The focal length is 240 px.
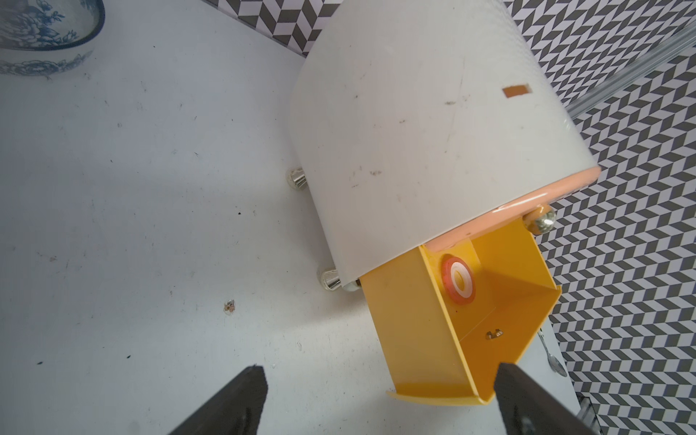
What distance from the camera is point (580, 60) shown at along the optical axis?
55.5 centimetres

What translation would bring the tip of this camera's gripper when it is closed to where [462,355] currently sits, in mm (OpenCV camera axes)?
(60, 21, 51)

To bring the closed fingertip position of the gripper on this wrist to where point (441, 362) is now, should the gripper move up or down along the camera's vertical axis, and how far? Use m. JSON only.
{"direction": "down", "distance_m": 0.029}

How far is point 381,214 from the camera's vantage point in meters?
0.164

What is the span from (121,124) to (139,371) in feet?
0.662

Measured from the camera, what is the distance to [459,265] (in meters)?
0.302

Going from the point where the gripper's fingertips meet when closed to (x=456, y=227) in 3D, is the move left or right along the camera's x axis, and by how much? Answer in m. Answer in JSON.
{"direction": "right", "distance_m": 0.054}

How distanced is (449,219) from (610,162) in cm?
78.7

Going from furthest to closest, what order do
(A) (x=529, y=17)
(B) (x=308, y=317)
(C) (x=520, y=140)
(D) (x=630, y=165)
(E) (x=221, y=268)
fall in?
(D) (x=630, y=165) > (A) (x=529, y=17) > (B) (x=308, y=317) > (E) (x=221, y=268) > (C) (x=520, y=140)

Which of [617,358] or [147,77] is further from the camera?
[617,358]

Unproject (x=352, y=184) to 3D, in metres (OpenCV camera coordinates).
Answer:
(-0.007, -0.030, 0.179)

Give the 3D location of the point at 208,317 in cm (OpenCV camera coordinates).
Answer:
(-13.6, 7.4, 21.5)

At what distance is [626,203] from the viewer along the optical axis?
1.992 ft

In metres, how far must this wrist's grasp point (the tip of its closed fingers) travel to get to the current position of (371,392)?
0.230

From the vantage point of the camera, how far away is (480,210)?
0.135 m

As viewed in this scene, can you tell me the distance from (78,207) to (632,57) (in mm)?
1006

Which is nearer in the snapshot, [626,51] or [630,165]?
[626,51]

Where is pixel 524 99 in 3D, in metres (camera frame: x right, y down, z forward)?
(0.097, -0.073, 0.147)

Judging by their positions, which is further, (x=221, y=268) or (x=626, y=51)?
(x=626, y=51)

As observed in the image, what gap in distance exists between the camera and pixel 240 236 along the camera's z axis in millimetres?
254

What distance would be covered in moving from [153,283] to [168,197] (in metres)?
0.075

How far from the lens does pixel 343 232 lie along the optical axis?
19.6 cm

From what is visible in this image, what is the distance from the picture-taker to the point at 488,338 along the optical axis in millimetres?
236

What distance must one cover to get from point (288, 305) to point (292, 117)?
181 mm

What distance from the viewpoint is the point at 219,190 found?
256mm

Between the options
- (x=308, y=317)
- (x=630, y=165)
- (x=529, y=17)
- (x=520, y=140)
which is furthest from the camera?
(x=630, y=165)

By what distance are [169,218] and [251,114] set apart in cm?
16.1
